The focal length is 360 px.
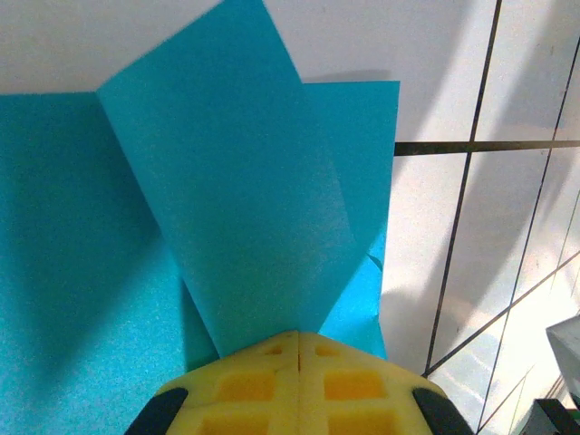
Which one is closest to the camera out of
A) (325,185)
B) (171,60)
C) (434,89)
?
(171,60)

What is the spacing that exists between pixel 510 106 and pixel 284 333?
0.131 meters

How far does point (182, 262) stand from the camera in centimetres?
6.3

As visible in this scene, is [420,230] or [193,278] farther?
[420,230]

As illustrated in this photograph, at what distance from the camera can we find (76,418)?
6.2 centimetres

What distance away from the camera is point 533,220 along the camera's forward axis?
0.208m

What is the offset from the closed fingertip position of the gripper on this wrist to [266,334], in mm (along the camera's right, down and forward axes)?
(-6, -8, -11)

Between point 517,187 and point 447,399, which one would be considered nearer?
point 447,399

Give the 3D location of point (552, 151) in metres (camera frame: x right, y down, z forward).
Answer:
(0.146, -0.038, 0.196)

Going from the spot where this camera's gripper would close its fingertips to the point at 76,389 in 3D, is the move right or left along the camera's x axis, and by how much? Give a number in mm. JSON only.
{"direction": "left", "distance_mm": 38}

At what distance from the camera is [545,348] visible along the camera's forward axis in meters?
0.340

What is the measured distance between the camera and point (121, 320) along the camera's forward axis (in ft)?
0.205

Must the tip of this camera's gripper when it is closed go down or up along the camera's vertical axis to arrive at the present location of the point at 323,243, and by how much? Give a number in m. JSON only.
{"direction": "up", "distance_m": 0.028}

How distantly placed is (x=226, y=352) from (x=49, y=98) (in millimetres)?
56

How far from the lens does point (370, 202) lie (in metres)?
0.096

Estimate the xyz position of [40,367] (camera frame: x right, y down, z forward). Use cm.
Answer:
(-3.9, 2.3, 5.6)

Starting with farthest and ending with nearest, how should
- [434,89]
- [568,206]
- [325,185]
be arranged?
[568,206]
[434,89]
[325,185]

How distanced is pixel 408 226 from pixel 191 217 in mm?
78

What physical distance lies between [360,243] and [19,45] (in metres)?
0.080

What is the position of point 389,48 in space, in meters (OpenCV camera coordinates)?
(0.025, -0.043, 0.088)

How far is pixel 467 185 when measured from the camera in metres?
0.138

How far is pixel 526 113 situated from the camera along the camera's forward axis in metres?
0.158

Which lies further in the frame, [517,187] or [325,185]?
[517,187]

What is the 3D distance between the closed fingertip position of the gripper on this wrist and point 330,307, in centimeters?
1.5

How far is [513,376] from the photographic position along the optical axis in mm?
282

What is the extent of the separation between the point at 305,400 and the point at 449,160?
0.315 feet

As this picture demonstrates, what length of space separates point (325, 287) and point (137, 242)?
49mm
